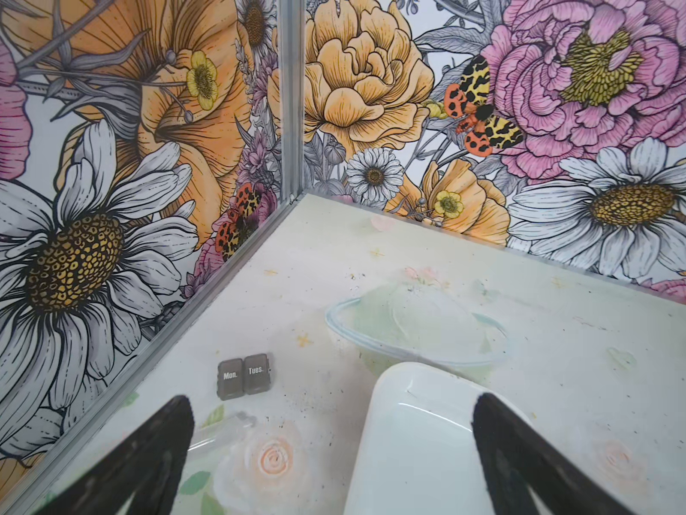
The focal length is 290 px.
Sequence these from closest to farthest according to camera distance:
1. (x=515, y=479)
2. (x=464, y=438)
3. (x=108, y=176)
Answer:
(x=515, y=479) < (x=108, y=176) < (x=464, y=438)

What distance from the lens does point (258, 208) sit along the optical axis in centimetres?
60.9

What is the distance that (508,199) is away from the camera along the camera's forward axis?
57.3 centimetres

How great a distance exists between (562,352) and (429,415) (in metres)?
0.241

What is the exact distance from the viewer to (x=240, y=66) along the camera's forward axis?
43.7 cm

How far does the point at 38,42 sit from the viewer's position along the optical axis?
216mm

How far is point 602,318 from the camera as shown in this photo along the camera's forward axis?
1.608 feet

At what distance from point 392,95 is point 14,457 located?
68.4cm

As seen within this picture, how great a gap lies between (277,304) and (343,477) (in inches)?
8.77

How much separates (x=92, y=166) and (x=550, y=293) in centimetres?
67.4

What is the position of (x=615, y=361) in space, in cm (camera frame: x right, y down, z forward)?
(39.3, 13.9, 43.5)

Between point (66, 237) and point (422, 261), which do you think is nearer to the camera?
point (66, 237)

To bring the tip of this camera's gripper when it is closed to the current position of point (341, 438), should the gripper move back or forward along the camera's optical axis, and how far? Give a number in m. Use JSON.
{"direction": "forward", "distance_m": 0.226}

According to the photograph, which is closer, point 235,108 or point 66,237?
point 66,237

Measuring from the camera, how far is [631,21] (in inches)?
15.30

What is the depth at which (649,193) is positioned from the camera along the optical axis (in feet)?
1.614

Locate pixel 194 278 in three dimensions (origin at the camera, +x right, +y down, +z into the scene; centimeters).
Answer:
(-24.9, 3.2, 47.9)

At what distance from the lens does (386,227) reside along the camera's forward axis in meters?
0.610

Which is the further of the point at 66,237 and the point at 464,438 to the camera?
the point at 464,438

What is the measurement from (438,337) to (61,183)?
0.469 meters

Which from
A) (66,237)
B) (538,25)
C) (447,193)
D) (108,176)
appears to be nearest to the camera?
(66,237)

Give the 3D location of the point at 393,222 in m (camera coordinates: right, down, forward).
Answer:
(0.107, -0.071, 0.626)

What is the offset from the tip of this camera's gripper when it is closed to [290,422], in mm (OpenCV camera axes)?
(-56, 123, 231)

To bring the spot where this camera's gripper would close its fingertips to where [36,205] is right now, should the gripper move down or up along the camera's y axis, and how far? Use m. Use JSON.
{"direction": "up", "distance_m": 0.091}

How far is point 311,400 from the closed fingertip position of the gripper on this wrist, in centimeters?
27.5

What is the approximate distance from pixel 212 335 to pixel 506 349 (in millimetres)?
415

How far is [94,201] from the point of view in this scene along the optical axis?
0.293 metres
